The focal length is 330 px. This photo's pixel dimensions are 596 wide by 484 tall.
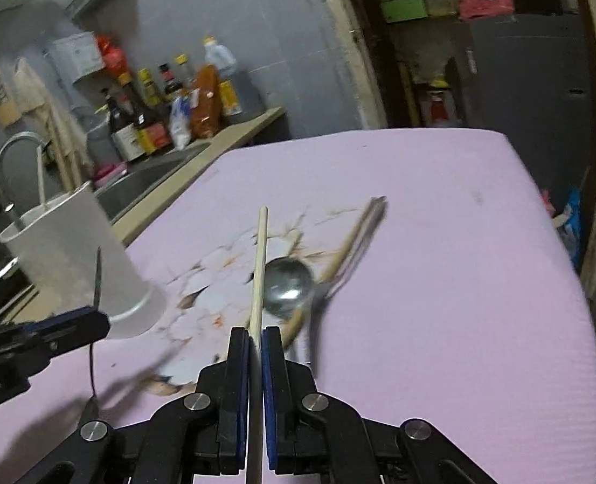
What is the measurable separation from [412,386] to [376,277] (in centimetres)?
9.1

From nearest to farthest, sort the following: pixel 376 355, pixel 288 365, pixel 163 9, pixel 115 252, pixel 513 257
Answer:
pixel 288 365
pixel 376 355
pixel 513 257
pixel 115 252
pixel 163 9

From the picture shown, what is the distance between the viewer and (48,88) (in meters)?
0.70

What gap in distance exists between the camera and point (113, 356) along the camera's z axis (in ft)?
0.77

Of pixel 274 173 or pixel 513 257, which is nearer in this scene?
pixel 513 257

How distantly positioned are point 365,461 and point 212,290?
0.762 ft

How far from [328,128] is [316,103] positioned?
76 mm

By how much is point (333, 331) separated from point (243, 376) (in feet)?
0.40

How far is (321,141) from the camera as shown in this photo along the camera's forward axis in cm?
47.7

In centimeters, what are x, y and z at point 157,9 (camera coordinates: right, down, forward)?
(-38.8, -70.6, 74.7)

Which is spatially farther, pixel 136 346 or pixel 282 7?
pixel 282 7

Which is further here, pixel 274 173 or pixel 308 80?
pixel 308 80

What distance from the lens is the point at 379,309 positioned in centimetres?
20.6

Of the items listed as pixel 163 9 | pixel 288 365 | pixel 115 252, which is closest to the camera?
pixel 288 365

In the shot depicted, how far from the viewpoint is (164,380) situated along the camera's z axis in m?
0.20

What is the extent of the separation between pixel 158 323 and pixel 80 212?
115 millimetres

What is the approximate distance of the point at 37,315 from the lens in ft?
1.08

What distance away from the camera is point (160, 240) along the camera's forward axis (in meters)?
0.39

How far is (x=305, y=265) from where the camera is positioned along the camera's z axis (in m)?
0.24

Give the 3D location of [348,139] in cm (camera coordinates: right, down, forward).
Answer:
(7.4, -14.5, 45.5)

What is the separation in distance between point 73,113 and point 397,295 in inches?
40.66

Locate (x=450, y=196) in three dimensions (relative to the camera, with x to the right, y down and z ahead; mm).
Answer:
(142, -42, 281)

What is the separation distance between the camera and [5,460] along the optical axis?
0.476 feet
